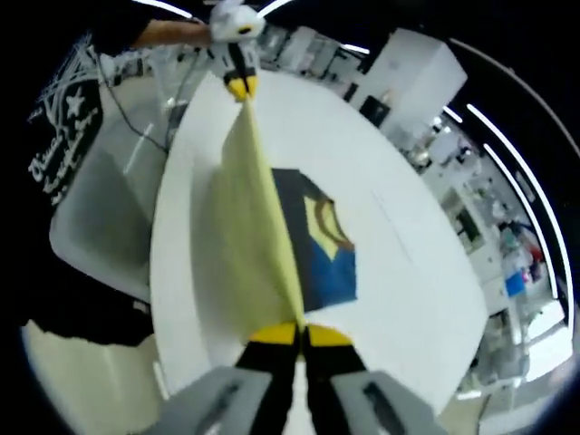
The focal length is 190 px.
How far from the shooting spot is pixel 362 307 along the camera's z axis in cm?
32.3

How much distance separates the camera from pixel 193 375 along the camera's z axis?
16.7cm

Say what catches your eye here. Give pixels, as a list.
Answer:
- yellow garment (246, 217)

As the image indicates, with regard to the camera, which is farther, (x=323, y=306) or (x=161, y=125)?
(x=161, y=125)

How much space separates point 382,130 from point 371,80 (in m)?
0.882

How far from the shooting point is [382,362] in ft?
0.887

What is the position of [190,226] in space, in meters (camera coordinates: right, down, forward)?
(-0.178, -0.012, 0.283)

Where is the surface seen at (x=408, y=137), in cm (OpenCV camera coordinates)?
(174.7, -151.9, 236.1)

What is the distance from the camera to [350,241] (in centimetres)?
39.6

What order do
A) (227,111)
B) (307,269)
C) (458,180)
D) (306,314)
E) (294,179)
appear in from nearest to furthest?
1. (306,314)
2. (307,269)
3. (294,179)
4. (227,111)
5. (458,180)

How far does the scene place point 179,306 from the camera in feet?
0.696

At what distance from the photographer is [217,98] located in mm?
587

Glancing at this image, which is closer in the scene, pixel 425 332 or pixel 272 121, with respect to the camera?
pixel 425 332

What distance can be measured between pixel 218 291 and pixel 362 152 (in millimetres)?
748

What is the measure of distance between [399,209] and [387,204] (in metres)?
0.058

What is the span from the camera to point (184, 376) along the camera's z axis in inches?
6.34

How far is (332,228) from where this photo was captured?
0.396 m

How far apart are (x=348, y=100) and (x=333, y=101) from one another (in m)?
1.934
